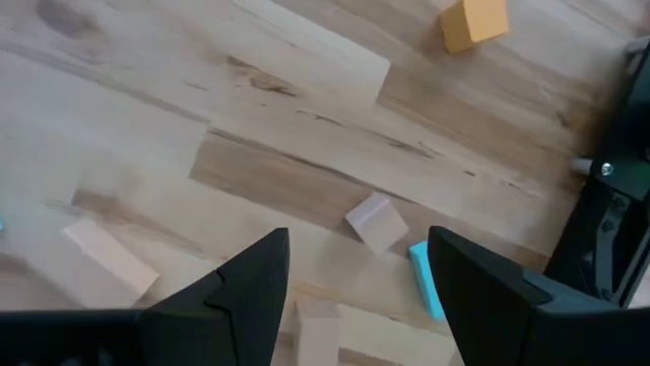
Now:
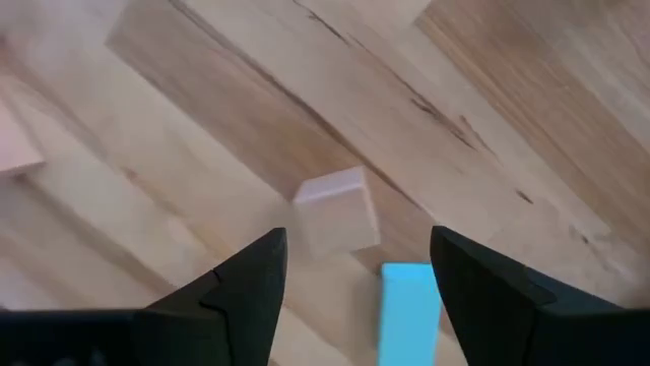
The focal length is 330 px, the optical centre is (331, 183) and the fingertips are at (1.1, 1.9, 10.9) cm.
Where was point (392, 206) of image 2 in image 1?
[405, 209]
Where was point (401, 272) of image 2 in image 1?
[423, 247]
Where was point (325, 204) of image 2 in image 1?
[372, 220]
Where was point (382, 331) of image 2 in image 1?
[427, 297]
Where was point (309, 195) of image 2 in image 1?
[358, 221]
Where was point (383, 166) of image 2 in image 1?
[387, 187]
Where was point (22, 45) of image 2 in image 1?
[129, 199]
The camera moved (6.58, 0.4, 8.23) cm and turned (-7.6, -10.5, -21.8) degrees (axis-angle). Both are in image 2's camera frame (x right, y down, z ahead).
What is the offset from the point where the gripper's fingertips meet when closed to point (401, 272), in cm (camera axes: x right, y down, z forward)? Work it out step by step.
In image 1: (423, 247)
Lens distortion: small
With the camera's turn undone = (423, 247) rotated by (7.6, 10.5, 21.8) degrees = (464, 248)
Disparity in x = 464 − 401 = 63 px
Pixels from centre = 464 − 331 = 133 px
Depth = (focal length × move right − pixels from centre × move ahead) ÷ disparity = (330 × 6.58 − 133 × 8.23) ÷ 63 = (2171.4 − 1094.59) ÷ 63 = 1076.81 ÷ 63 = 17.1 cm
Right of the camera = (x − centre x) × depth ÷ focal length = (401 − 331) × 17.1 ÷ 330 = 3.6 cm
Down from the camera = (y − centre y) × depth ÷ focal length = (272 − 183) × 17.1 ÷ 330 = 4.6 cm
Offset = (right, down, depth) − fingertips = (3.6, 4.6, 17.1) − (1.1, 1.9, 10.9) = (2.5, 2.7, 6.2) cm
If I closed now, would that point be between the fingertips? no
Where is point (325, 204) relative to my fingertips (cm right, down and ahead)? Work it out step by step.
In image 1: (372, 220)
Lens distortion: small
With the camera's turn undone = (372, 220) rotated by (7.6, 10.5, 21.8) degrees = (424, 202)
Disparity in x = 424 − 325 = 99 px
Pixels from centre = 424 − 331 = 93 px
Depth = (focal length × move right − pixels from centre × move ahead) ÷ disparity = (330 × 6.58 − 93 × 8.23) ÷ 99 = (2171.4 − 765.39) ÷ 99 = 1406.01 ÷ 99 = 14.2 cm
Right of the camera = (x − centre x) × depth ÷ focal length = (325 − 331) × 14.2 ÷ 330 = -0.3 cm
Down from the camera = (y − centre y) × depth ÷ focal length = (204 − 183) × 14.2 ÷ 330 = 0.9 cm
Offset = (right, down, depth) − fingertips = (-0.3, 0.9, 14.2) − (1.1, 1.9, 10.9) = (-1.4, -1.0, 3.3) cm
If I closed now, would that point be between the fingertips? no
